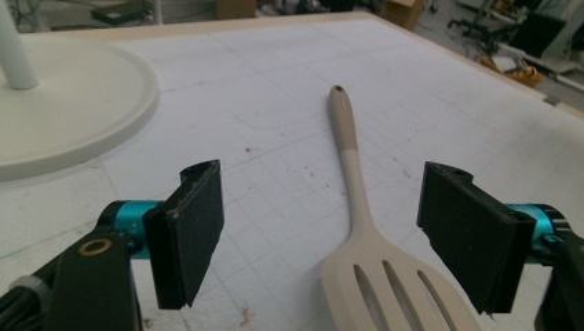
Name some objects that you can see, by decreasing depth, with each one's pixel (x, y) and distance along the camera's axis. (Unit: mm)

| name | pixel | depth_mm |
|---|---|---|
| white round base | [90, 98] | 260 |
| beige slotted spatula | [369, 283] | 162 |

